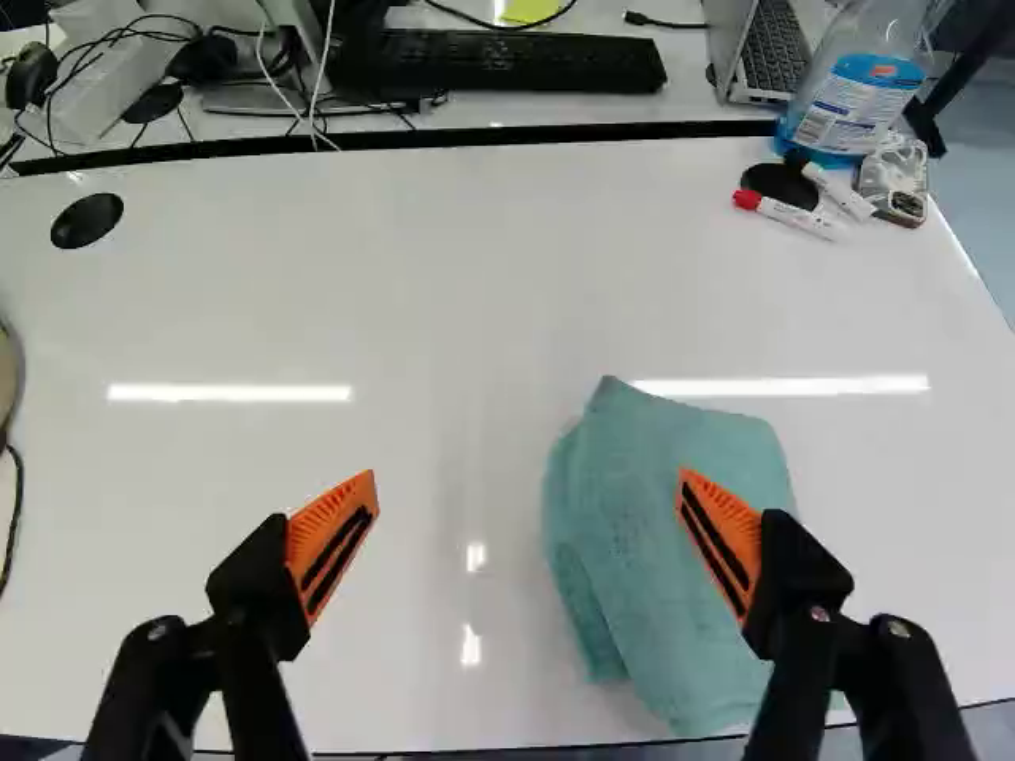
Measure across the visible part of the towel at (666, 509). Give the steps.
Real size ≈ 20.6 cm
Opposite edges: (637, 697), (683, 402)
Size in the image = √((683 - 637)² + (697 - 402)²) = 299 px
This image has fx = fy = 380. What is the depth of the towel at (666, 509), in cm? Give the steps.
Distance = focal length × real size / size in the image = 380 × 20.6 / 299 = 26.2 cm
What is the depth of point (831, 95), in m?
0.382
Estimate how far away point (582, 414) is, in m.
0.331
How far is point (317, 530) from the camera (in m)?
0.133
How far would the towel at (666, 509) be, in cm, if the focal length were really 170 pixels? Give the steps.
Distance = focal length × real size / size in the image = 170 × 20.6 / 299 = 11.7 cm
